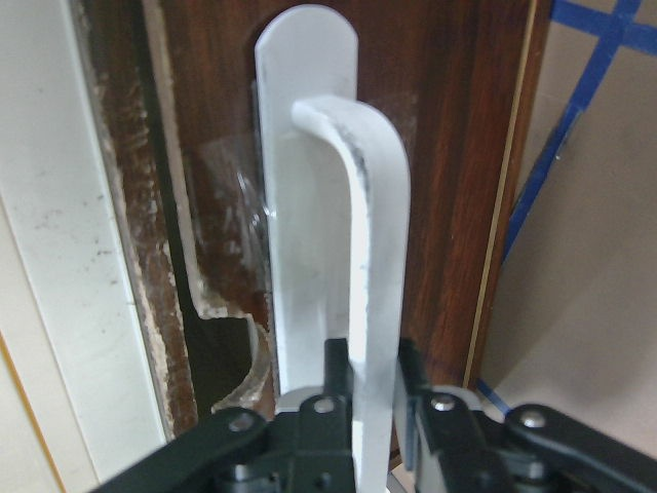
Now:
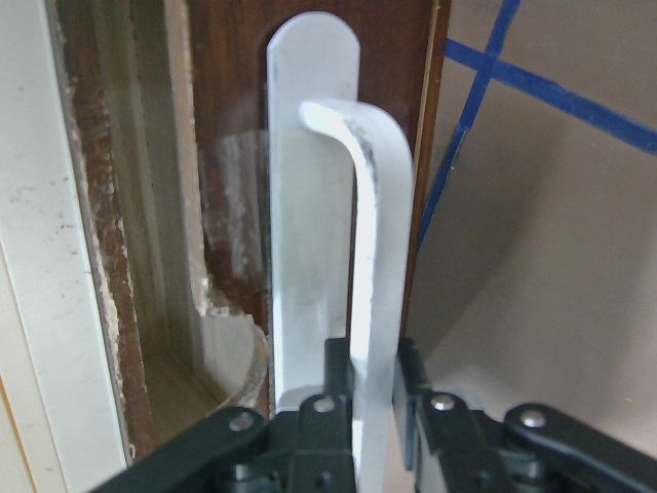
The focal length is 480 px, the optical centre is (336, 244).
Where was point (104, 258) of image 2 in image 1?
[148, 288]
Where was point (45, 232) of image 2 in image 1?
[79, 261]
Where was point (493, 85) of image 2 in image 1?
[622, 54]
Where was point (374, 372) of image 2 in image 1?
moved
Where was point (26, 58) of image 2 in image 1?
[42, 48]
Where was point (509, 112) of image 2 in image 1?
[643, 91]
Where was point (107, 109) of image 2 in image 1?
[145, 111]
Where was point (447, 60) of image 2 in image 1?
[555, 26]
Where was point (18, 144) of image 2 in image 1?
[40, 158]
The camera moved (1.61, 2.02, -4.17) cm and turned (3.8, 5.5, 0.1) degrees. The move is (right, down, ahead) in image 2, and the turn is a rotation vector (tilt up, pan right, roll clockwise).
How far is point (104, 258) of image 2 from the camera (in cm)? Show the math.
Match in image 1: (148, 288)
Lens distortion: small
Corrected for the turn = (148, 288) rotated by (-3.8, -5.5, -0.1) degrees = (91, 323)
Disparity in y = 323 - 258 = 65 px
Pixels from centre = 323 - 244 = 79 px
Depth = (focal length * move down - pixels from centre * move ahead) / disparity = (480 * 2.02 - 79 * (-4.17)) / 65 = (969.6 - (-329.43)) / 65 = 1299.03 / 65 = 20.0 cm
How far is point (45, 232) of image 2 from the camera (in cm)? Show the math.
Match in image 1: (79, 261)
Lens distortion: small
Corrected for the turn = (79, 261) rotated by (-3.8, -5.5, -0.1) degrees = (15, 296)
Disparity in y = 296 - 232 = 64 px
Pixels from centre = 296 - 244 = 52 px
Depth = (focal length * move down - pixels from centre * move ahead) / disparity = (480 * 2.02 - 52 * (-4.17)) / 64 = (969.6 - (-216.84)) / 64 = 1186.44 / 64 = 18.5 cm
